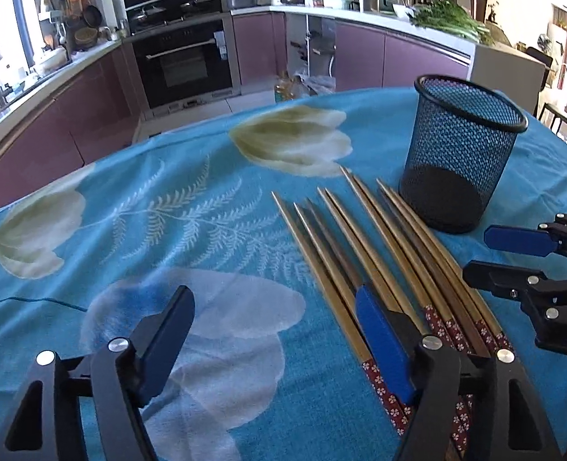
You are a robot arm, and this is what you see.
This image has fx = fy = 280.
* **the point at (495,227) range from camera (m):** 0.152
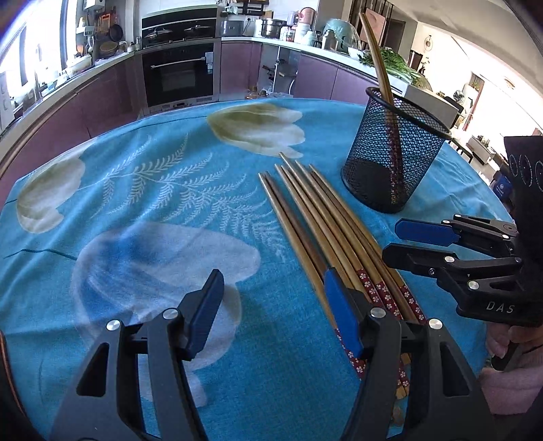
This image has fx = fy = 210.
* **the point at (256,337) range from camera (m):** 0.104
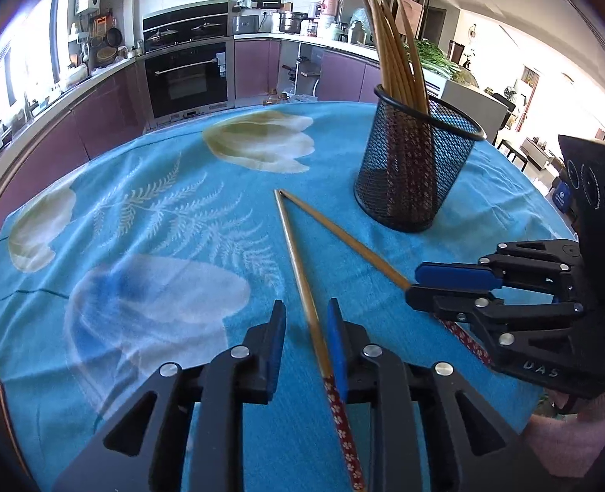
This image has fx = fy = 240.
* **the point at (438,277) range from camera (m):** 0.132
